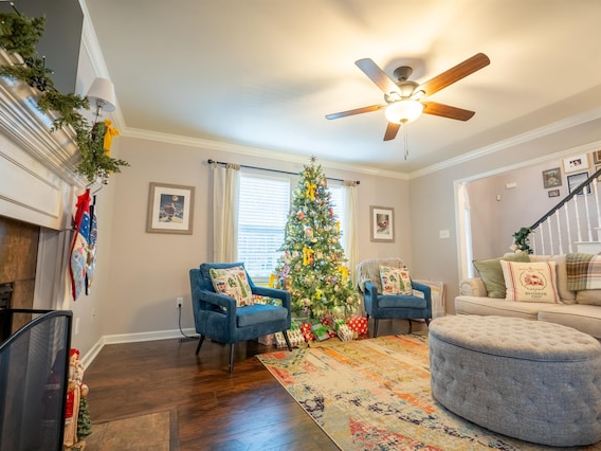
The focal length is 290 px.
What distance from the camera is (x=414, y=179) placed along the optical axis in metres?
5.18

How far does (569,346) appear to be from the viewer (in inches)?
58.1

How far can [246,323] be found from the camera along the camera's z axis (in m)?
2.60

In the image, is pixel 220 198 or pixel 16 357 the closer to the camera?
pixel 16 357

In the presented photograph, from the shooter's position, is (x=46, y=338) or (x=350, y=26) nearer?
(x=46, y=338)

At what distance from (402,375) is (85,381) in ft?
8.10

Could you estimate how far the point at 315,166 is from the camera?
4541 millimetres

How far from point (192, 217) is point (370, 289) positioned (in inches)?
95.6

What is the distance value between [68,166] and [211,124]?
189 cm

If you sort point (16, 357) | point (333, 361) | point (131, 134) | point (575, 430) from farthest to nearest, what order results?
point (131, 134), point (333, 361), point (575, 430), point (16, 357)

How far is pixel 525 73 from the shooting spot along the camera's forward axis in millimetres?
2336

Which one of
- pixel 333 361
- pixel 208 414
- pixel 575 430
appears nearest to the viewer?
pixel 575 430

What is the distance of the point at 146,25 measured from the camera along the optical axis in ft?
6.56

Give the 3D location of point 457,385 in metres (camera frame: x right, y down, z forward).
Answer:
(0.92, 0.94, 1.67)

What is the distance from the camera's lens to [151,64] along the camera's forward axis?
7.82 ft

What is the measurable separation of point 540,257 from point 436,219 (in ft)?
5.16

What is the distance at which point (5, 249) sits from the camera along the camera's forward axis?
1.37 metres

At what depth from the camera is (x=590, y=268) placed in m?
2.70

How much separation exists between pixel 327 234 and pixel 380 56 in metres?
2.05

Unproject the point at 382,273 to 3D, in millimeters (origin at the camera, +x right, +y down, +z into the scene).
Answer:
(1108, 645, 3851)

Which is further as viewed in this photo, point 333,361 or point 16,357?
point 333,361

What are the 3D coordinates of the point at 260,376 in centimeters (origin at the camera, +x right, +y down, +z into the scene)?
(-32, 122, 236)

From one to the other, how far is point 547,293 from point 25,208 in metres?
4.09
